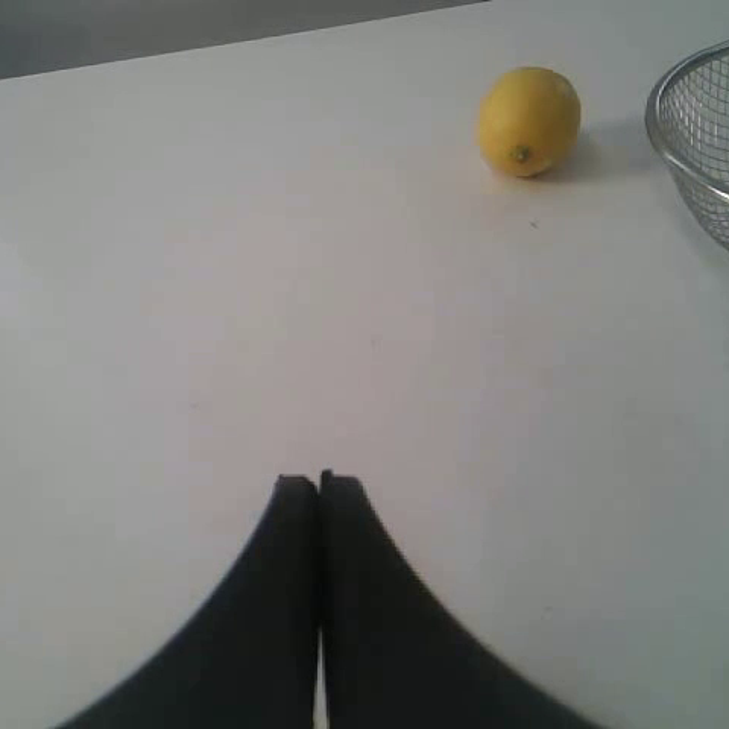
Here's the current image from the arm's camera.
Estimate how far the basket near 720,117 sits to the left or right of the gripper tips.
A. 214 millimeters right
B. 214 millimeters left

A

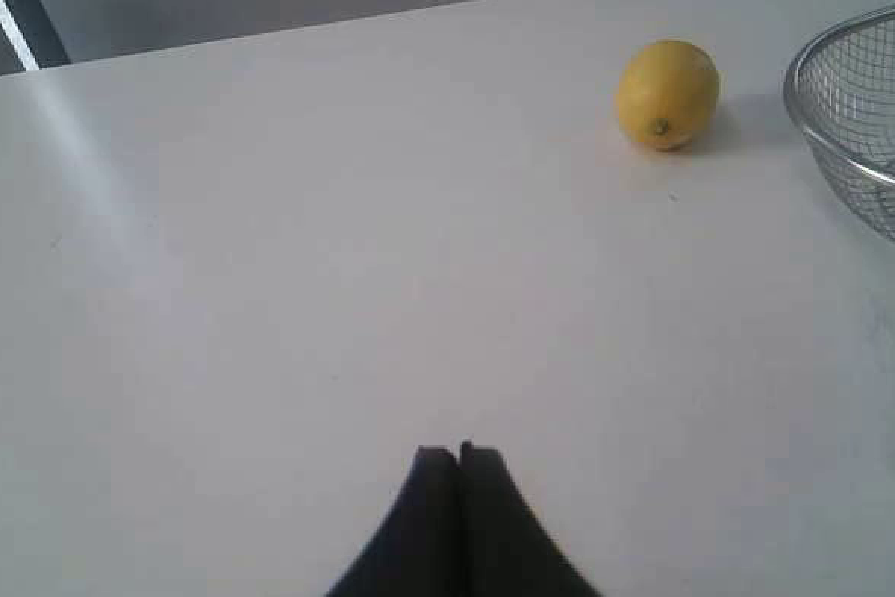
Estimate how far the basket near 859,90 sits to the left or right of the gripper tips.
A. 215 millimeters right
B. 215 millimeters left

A

